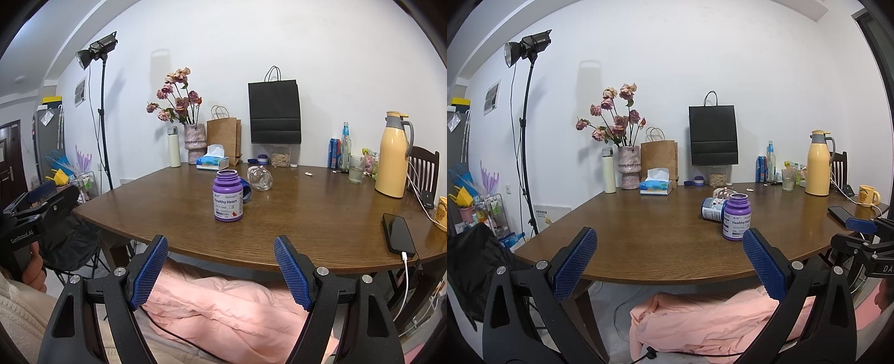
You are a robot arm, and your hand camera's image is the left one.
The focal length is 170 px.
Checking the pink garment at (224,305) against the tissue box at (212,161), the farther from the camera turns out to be the tissue box.
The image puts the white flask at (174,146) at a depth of 92 centimetres.
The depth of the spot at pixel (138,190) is 59 centimetres.
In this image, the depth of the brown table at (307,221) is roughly 33 centimetres.
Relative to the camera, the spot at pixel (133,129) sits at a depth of 121 centimetres.
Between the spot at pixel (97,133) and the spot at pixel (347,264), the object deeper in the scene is the spot at pixel (97,133).
